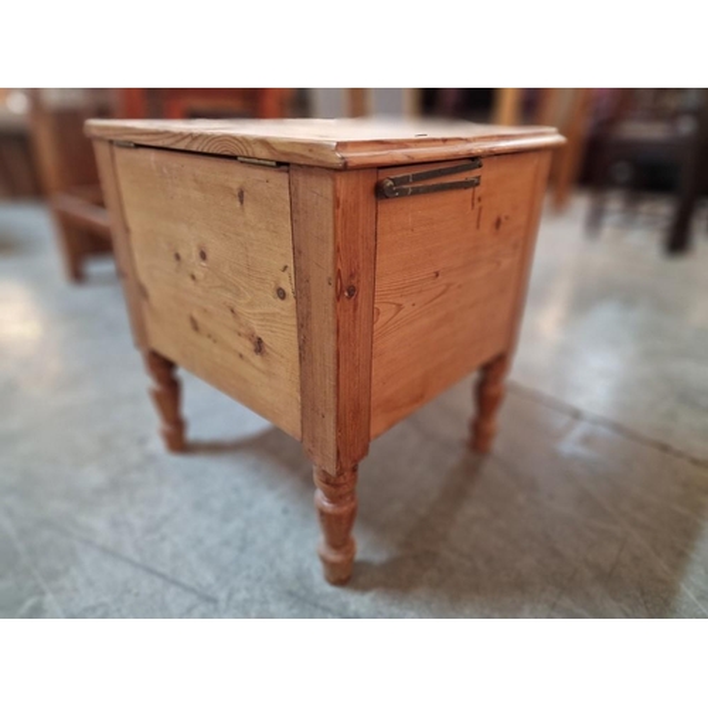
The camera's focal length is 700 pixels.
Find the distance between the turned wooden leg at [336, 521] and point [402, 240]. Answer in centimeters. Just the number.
36.9
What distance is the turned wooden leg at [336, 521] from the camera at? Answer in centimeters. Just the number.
89.5
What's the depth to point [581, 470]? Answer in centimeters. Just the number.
118.6
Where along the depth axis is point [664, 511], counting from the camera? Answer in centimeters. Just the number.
108.5
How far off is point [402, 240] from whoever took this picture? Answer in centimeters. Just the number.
78.0
